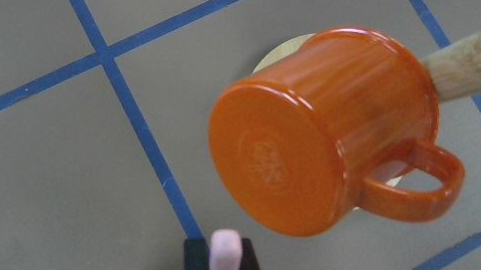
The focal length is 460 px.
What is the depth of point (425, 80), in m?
0.186
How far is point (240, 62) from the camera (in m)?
0.341
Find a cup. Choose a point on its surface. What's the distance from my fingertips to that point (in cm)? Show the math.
Where the fingertips would meet: at (216, 267), depth: about 16.0 cm
Cup: at (312, 133), depth: about 15.9 cm
Ahead = object depth - fingertip depth = 15.9 - 16.0 = -0.1 cm
Right of the fingertips: about 3.3 cm
Down from the fingertips: about -4.7 cm
Straight-line distance = sqrt(ahead^2 + right^2 + down^2) = sqrt((-0.1)^2 + 3.3^2 + (-4.7)^2) = 5.7 cm
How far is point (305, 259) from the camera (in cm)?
31.8
